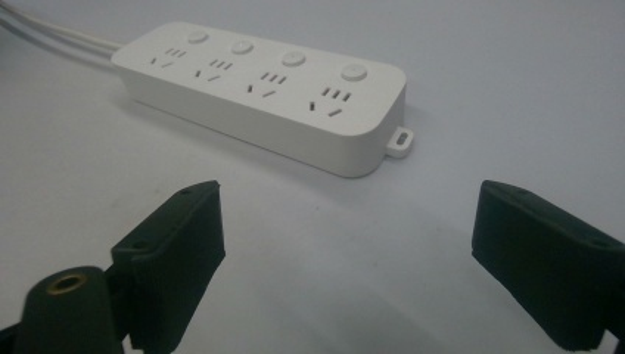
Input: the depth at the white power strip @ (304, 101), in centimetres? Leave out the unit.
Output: 17.2
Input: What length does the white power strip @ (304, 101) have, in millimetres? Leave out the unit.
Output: 197
